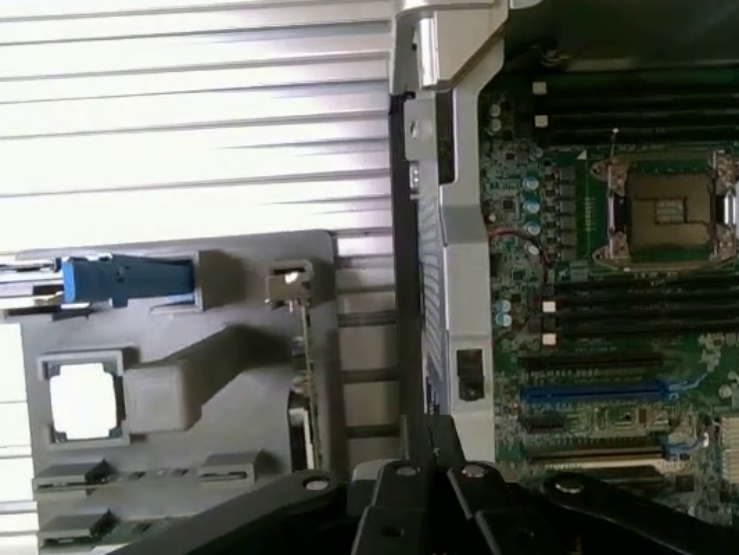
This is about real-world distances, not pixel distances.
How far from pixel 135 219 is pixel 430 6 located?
257mm

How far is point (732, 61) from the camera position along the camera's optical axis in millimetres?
342

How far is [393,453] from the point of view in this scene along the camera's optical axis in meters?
0.375

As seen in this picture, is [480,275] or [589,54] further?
[589,54]

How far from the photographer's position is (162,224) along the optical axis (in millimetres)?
373

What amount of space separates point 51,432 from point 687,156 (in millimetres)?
454

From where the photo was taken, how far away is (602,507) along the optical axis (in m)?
0.096

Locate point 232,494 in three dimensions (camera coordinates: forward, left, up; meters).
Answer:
(0.359, 0.090, -0.142)

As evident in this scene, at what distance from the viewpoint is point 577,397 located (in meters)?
0.355

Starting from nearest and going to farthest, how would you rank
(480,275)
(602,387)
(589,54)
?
(480,275), (589,54), (602,387)

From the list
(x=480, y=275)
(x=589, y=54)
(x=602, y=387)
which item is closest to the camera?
(x=480, y=275)

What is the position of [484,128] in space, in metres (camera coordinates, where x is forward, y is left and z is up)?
(0.353, -0.075, 0.097)

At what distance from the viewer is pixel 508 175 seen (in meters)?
0.355

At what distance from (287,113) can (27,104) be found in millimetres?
176

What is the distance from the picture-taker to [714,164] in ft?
1.146

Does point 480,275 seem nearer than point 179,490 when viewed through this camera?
Yes

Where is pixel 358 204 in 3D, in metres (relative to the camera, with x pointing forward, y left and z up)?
(0.367, 0.007, 0.049)

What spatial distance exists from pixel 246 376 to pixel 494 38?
0.260 m

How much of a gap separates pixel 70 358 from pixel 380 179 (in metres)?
0.235

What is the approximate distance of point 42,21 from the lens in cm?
36.7

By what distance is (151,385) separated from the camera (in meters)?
0.231

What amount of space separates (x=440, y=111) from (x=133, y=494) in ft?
1.041

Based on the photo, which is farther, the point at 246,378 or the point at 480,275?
the point at 246,378
